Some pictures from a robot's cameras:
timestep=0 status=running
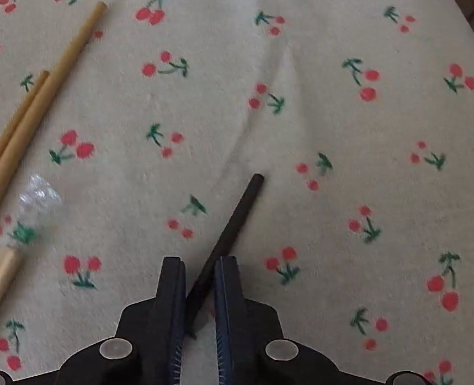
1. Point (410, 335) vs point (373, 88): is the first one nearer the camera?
yep
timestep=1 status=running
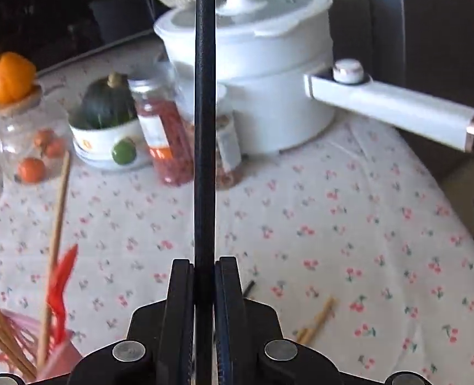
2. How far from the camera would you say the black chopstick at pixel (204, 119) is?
0.112 m
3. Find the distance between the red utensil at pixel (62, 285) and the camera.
0.215 m
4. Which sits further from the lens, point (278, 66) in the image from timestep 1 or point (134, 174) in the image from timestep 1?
point (134, 174) in the image from timestep 1
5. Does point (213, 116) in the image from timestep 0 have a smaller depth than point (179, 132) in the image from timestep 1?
yep
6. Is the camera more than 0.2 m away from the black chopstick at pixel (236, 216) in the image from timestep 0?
nope
